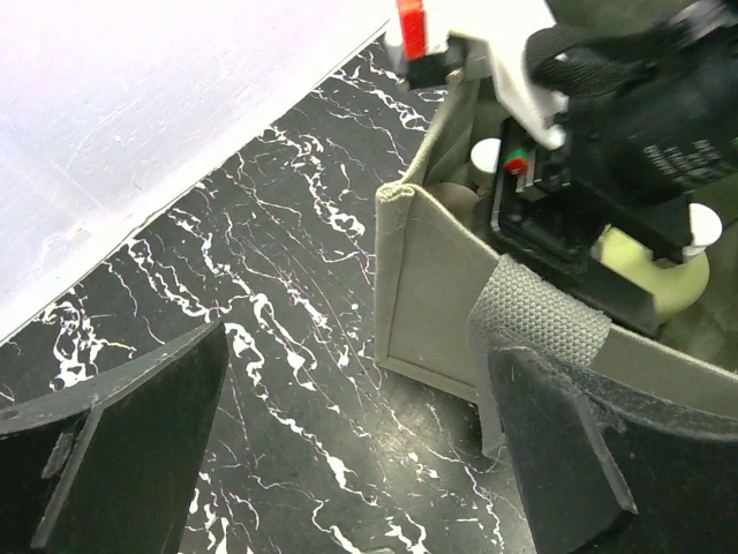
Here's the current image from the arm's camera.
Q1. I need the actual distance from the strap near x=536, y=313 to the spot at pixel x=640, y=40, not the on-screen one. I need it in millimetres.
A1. I'd say 98mm.

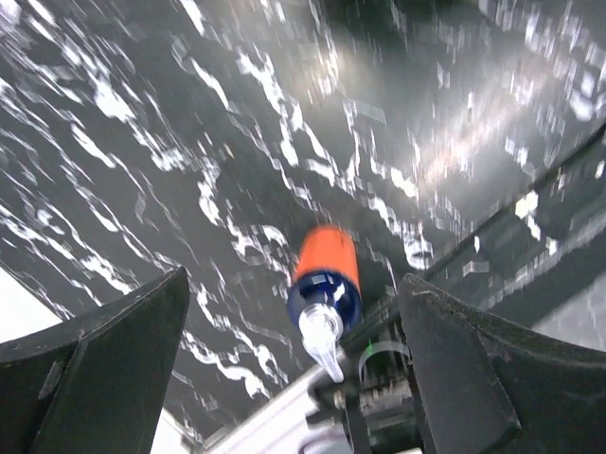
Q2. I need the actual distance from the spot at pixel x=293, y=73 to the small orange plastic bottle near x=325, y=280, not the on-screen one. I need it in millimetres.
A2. I'd say 210mm.

